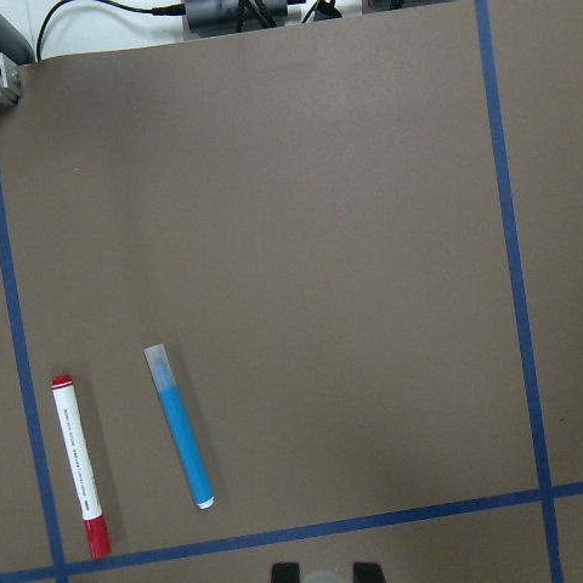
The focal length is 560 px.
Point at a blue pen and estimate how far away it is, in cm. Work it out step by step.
Location: (157, 357)
Endpoints: (152, 346), (207, 507)
Apparent size = √((207 - 152)² + (507 - 346)²) = 170 px
Actual size ≈ 13.2 cm
Distance = focal length · actual size / apparent size = 560 · 13.2 / 170 = 43.5 cm
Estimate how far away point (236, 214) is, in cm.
43.6
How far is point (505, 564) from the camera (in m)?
0.446
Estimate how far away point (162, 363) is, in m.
0.431
